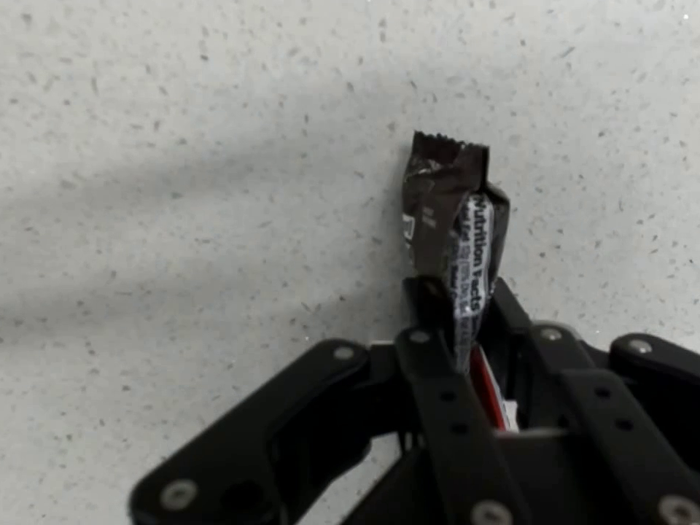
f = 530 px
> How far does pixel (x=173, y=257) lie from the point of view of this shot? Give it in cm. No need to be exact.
~17 cm.
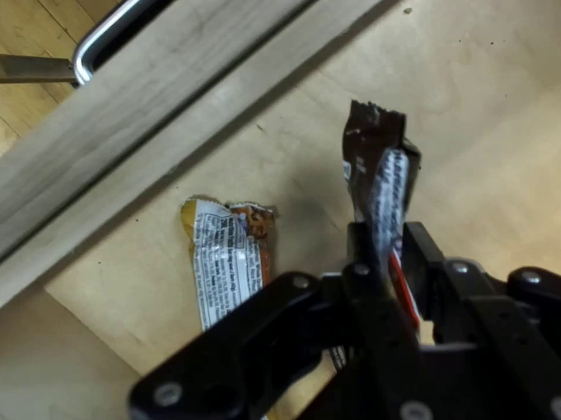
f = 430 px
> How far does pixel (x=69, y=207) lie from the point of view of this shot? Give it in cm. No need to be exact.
~14 cm.
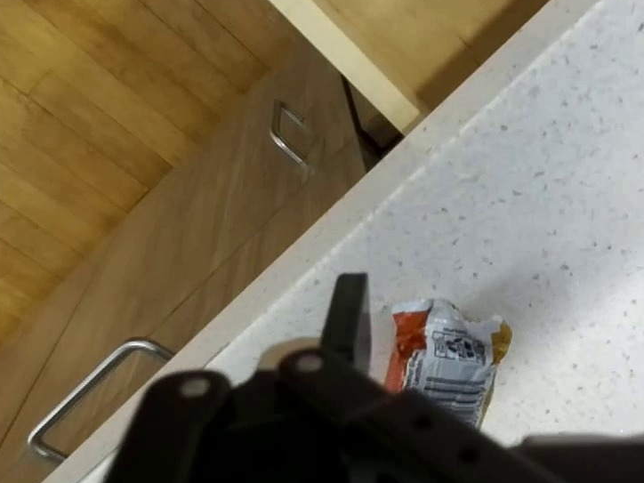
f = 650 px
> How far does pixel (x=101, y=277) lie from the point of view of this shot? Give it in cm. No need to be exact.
~85 cm.
